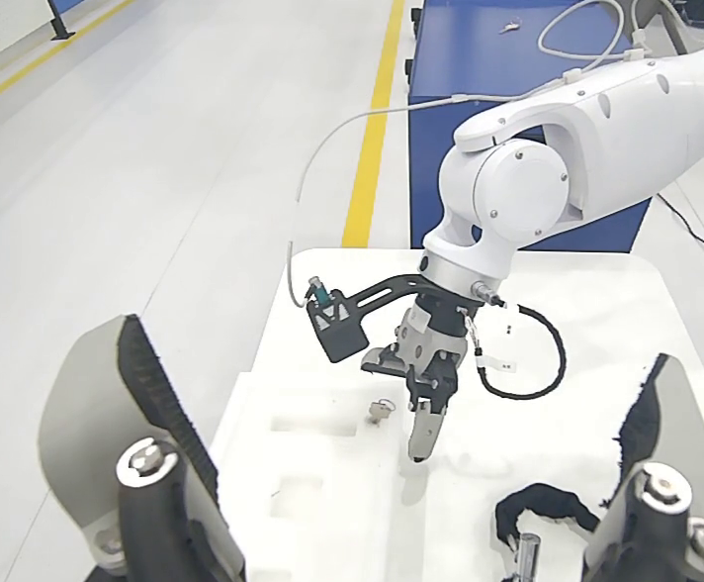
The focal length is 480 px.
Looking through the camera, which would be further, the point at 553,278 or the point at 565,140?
the point at 553,278

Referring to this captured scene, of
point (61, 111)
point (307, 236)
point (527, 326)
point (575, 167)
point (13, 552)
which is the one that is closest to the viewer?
point (575, 167)

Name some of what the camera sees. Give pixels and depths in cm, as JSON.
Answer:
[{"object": "key", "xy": [382, 410], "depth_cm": 53.0}, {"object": "blue cabinet", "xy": [471, 59], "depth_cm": 83.0}]

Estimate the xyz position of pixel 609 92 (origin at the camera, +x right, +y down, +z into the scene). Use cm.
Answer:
(18.6, -14.5, 33.3)

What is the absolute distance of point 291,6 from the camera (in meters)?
3.924

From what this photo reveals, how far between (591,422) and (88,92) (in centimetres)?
340.5

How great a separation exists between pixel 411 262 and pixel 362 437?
0.337 meters

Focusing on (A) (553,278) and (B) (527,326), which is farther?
(A) (553,278)

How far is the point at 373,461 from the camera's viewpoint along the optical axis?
19.21 inches

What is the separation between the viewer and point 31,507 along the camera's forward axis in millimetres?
1182

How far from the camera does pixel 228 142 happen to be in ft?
7.966

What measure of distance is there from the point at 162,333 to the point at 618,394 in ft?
4.521

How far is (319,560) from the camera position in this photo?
1.386 ft

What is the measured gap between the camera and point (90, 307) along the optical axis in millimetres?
1686

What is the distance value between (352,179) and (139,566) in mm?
2089

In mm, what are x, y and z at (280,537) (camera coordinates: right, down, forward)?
(-70, 235, 442)

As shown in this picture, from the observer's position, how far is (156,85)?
3018mm

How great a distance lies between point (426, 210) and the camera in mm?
824
